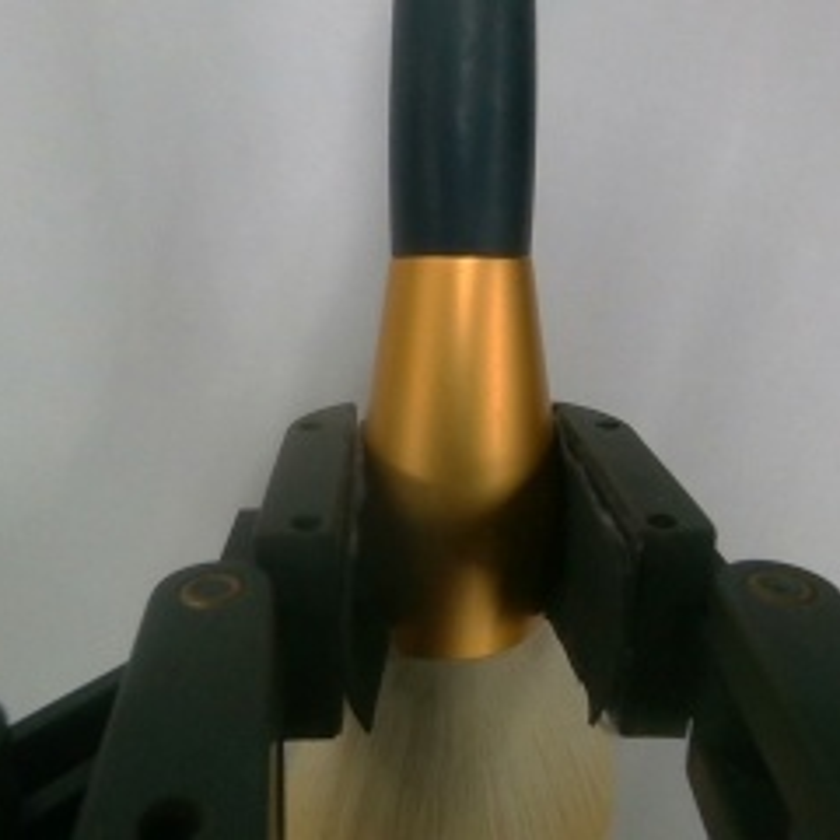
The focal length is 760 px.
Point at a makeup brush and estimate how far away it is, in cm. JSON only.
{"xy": [481, 761], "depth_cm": 8.0}
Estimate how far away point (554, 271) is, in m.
0.153
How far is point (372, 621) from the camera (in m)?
0.081
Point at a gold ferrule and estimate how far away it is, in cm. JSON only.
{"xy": [460, 498], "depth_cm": 8.0}
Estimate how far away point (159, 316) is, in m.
0.135
